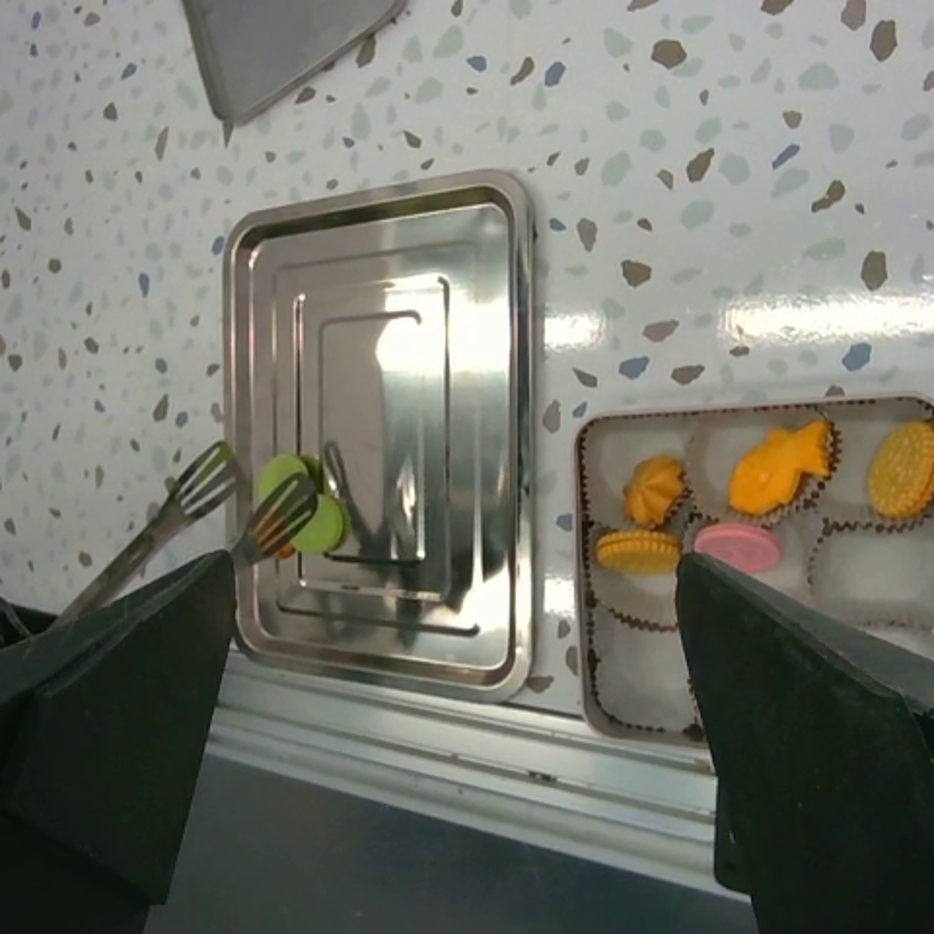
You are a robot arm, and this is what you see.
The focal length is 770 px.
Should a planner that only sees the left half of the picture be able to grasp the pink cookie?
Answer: no
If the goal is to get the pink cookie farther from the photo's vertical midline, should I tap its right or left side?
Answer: left
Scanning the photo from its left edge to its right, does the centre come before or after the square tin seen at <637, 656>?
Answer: before
